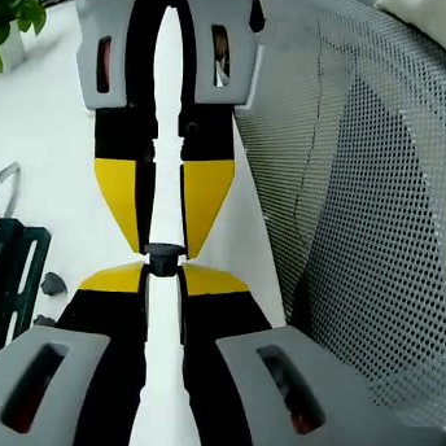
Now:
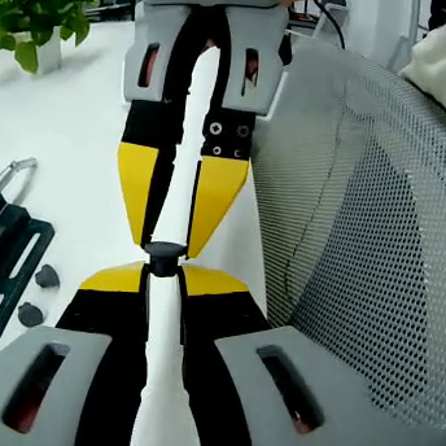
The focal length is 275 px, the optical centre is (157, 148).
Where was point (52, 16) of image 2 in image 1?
[5, 12]
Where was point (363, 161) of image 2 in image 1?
[352, 103]
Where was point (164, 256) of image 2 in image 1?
moved
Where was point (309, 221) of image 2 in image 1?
[305, 168]
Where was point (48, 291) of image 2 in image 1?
[57, 298]
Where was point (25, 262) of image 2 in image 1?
[29, 274]
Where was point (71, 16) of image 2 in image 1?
[26, 6]
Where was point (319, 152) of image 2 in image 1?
[303, 98]
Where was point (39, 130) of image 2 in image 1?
[16, 131]
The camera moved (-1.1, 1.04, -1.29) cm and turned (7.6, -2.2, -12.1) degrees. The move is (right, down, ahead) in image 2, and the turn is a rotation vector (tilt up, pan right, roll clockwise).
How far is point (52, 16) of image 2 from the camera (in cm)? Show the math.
In image 1: (5, 12)
Lens distortion: too large to triangulate
Depth by eye ≈ 62.1 cm
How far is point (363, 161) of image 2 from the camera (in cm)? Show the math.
In image 1: (352, 103)
Lens distortion: too large to triangulate
Depth by eye ≈ 18.8 cm
